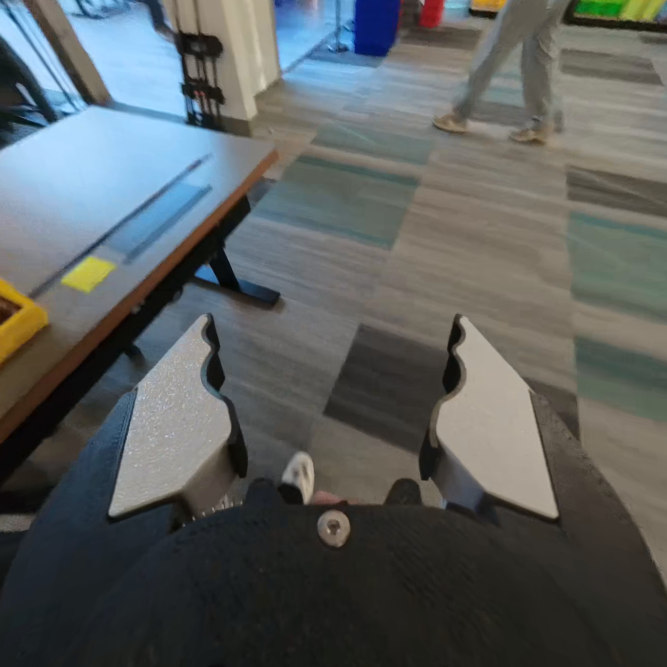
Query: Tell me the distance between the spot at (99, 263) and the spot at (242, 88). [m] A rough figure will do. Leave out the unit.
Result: 2.2
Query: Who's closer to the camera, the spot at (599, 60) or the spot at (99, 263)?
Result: spot at (99, 263)
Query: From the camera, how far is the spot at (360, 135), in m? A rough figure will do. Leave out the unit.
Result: 2.3
